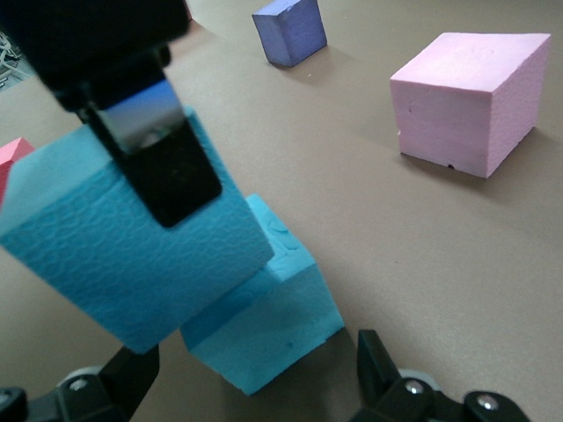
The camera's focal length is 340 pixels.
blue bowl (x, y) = no blue bowl in view
depth reading for point column 307, row 294 = 146 mm
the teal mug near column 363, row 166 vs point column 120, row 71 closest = no teal mug in view
measured depth of point column 196, row 207 = 97 mm
